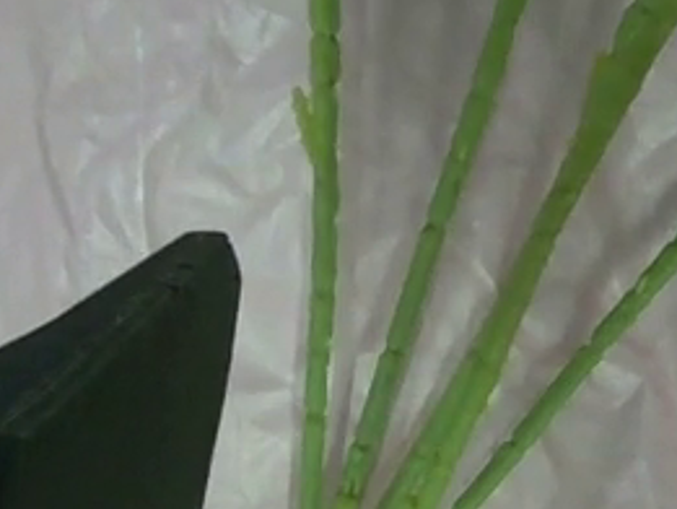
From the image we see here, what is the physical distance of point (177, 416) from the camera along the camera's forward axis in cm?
12.8

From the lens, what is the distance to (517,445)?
0.23 m

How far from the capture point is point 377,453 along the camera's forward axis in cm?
24.0

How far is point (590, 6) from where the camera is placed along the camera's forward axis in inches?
7.97

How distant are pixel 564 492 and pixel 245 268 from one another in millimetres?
81

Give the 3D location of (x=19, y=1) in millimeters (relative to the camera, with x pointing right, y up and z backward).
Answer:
(-62, 50, -224)

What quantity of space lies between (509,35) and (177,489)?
0.369 ft

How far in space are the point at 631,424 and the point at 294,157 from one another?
87 millimetres

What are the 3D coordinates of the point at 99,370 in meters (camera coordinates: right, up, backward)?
(-0.021, -0.010, -0.106)

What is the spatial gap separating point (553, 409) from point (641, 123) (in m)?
0.06

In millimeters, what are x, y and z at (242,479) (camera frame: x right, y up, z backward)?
(-20, -48, -248)

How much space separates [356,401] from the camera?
238 mm

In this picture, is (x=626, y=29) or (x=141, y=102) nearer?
(x=626, y=29)

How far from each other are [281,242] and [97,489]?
130 millimetres

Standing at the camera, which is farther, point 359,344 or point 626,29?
point 359,344

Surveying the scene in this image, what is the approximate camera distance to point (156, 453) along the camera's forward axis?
121 millimetres

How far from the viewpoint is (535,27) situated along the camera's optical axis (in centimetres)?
20.6

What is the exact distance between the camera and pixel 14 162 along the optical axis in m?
0.23

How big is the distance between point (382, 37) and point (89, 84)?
0.196ft

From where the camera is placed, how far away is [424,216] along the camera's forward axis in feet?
0.73
